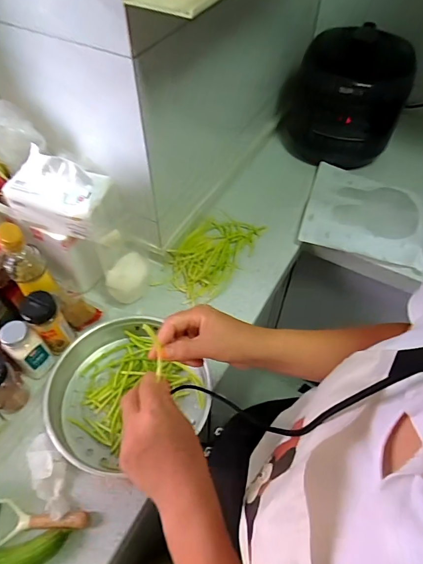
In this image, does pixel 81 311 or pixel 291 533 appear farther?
pixel 81 311

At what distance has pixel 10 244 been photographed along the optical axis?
1.815 feet

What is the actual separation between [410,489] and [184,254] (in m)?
0.650

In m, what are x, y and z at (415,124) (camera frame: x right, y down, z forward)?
(0.581, -0.450, 1.096)

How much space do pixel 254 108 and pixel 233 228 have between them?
38.9 centimetres

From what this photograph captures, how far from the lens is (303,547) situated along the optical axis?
23.6cm

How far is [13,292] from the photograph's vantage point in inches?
26.61

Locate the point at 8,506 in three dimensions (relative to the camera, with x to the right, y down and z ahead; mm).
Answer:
(-298, 329, 547)

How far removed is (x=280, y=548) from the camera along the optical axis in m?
0.256

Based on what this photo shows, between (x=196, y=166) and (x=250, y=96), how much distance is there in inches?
10.48

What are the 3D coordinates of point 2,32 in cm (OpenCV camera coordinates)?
(-32.9, -39.3, 59.7)

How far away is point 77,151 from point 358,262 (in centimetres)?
63.9

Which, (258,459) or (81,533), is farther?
(81,533)

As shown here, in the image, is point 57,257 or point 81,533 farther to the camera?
point 57,257

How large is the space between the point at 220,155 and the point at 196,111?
0.599 ft

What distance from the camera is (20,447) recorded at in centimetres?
60.1

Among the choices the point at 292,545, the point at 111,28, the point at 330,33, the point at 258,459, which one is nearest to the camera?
the point at 292,545

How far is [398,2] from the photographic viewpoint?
36.65 inches

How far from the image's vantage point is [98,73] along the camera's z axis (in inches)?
22.97

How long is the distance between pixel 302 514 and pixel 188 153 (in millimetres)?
1062

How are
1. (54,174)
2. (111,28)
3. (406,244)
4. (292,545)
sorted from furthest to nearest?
(406,244) → (54,174) → (111,28) → (292,545)

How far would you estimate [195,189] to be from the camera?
4.087 feet

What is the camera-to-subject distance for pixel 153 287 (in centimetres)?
77.7
